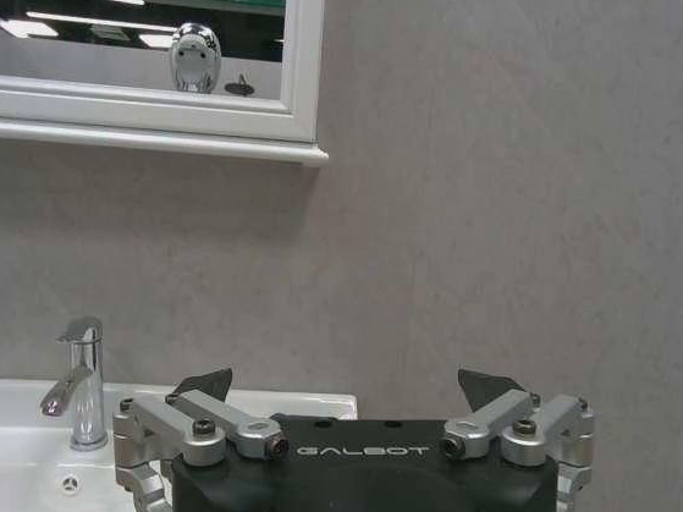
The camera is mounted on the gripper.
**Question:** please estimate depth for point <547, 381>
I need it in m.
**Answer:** 0.783 m

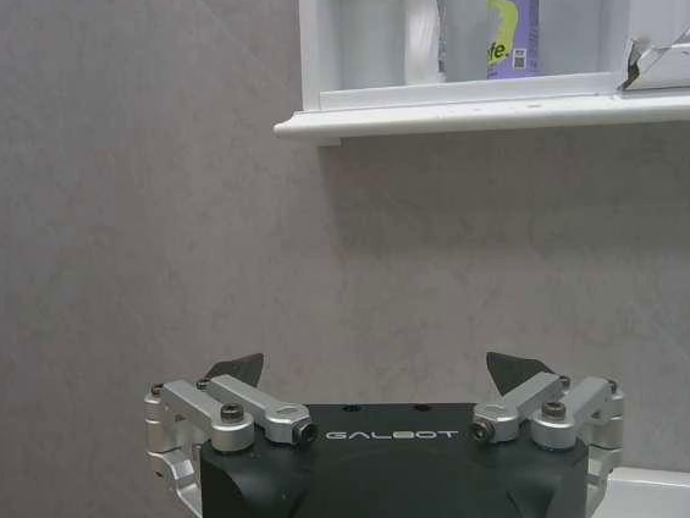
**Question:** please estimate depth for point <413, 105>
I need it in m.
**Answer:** 0.421 m

